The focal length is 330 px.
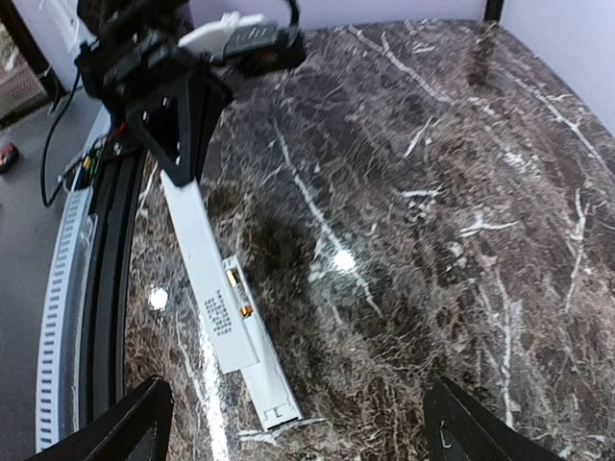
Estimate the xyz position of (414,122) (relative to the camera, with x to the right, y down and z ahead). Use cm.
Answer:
(14.6, -13.7, 38.1)

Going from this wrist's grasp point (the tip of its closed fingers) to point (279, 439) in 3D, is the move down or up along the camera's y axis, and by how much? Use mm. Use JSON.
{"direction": "down", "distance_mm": 111}

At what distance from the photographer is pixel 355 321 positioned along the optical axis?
267mm

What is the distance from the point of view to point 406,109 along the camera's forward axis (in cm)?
39.5

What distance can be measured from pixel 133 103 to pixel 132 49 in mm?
43

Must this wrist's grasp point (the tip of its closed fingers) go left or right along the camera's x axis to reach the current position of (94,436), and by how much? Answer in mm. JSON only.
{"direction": "left", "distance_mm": 48}

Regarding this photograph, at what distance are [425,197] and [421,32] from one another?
1.315ft

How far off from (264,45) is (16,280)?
42.8 cm

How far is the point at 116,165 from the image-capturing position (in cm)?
41.1

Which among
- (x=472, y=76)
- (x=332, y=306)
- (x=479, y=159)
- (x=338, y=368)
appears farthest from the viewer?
(x=472, y=76)

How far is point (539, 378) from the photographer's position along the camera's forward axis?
0.697 ft

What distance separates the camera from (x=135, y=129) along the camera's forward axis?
21.9 centimetres

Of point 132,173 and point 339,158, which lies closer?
point 339,158

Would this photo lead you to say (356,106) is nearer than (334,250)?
No

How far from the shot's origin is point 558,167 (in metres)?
0.32

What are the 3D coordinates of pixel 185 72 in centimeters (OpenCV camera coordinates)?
(-7.8, -11.1, 20.2)

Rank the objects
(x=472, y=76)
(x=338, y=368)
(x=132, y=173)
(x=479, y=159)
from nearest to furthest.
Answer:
(x=338, y=368) → (x=479, y=159) → (x=132, y=173) → (x=472, y=76)

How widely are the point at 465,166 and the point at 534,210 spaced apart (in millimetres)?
94

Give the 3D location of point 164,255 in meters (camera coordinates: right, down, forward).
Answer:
(-0.139, 0.026, 0.324)

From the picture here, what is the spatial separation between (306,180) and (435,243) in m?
0.15

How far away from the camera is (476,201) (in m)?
0.31

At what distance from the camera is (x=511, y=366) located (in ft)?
0.73

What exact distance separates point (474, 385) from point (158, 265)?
12.48 inches

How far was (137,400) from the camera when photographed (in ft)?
0.24

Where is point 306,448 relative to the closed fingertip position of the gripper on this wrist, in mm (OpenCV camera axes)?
(6, 116, 124)

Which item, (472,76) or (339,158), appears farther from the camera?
(472,76)

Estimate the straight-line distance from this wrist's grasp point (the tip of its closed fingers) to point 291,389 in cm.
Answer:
15.9
